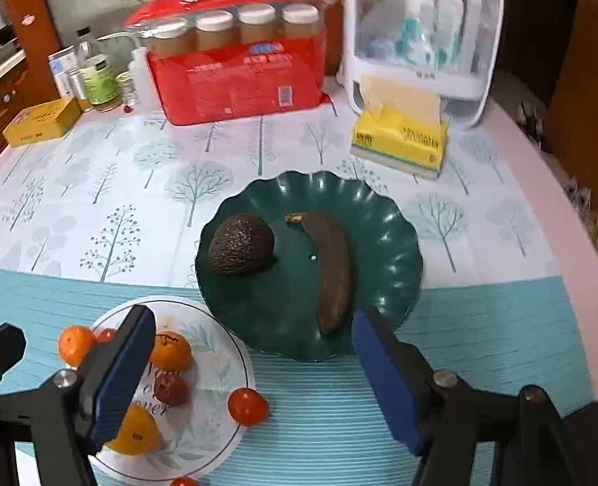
Can you tell how far pixel column 147, row 160 is from the camera?
0.492 metres
What is the true 3D distance from pixel column 147, row 160 to pixel column 525, row 363?
0.592 metres
Compared with pixel column 3, row 76, is pixel column 318, row 348 farther from the camera? Write 1 for yes and 0 for no.
0
I'd like to know the distance between pixel column 492, row 237 and pixel column 280, row 248.
0.277 metres
Give the depth of pixel column 492, row 237 relative to the camera.
0.392 metres
